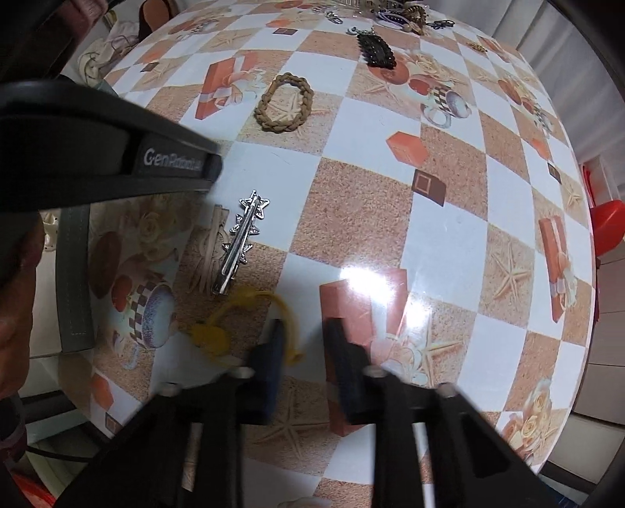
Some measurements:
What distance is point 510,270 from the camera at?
Around 13 centimetres
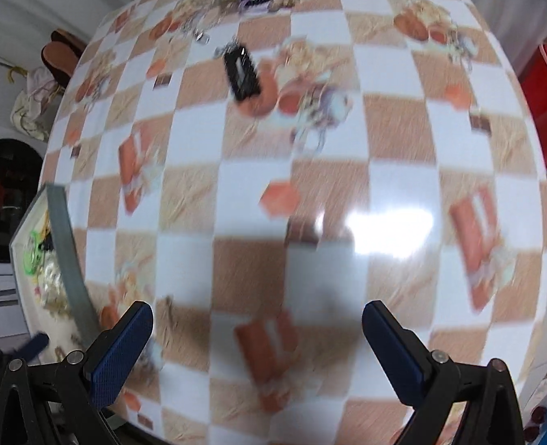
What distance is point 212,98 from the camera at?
Around 23 centimetres
